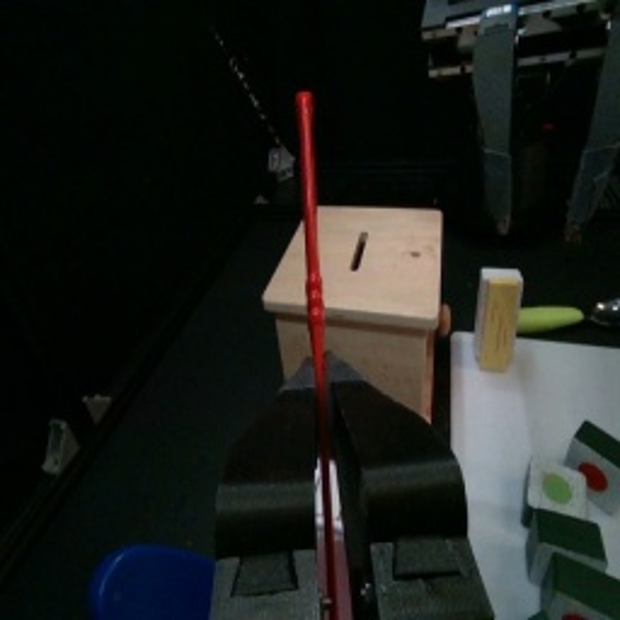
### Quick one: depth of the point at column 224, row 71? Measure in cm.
About 59 cm.

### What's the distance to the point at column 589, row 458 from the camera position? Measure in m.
About 0.27 m.

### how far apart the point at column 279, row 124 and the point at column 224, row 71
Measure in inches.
About 8 in.

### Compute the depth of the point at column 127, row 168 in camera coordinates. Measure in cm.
About 41 cm.

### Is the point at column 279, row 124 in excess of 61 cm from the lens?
Yes.

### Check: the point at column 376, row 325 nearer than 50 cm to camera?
Yes.

